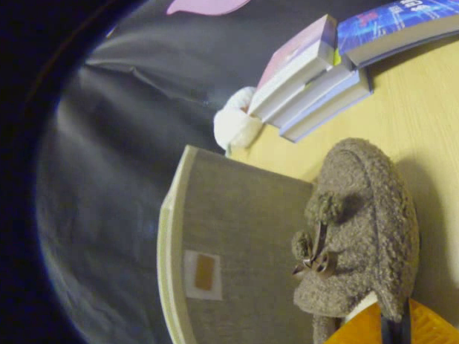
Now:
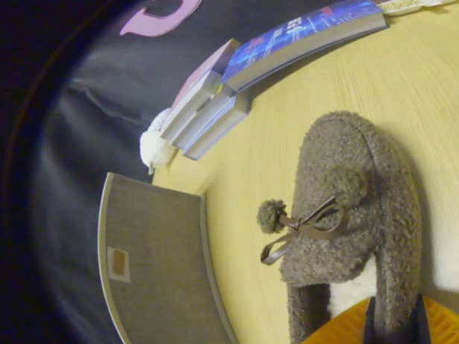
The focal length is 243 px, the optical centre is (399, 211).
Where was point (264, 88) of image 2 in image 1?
[389, 66]
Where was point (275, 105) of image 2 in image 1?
[409, 84]
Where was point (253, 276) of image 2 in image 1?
hidden
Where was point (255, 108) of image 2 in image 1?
[382, 86]
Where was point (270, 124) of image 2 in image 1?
[415, 105]
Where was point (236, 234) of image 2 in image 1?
hidden
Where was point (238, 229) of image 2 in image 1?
hidden
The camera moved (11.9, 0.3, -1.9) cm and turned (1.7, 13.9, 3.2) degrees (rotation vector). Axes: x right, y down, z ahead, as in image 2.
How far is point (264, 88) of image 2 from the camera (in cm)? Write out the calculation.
Same point in image 1: (389, 66)
Lens distortion: too large to triangulate
Depth by eye: about 29.8 cm
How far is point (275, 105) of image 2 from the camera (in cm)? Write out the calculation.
Same point in image 1: (409, 84)
Lens distortion: too large to triangulate
Depth by eye: about 27.6 cm
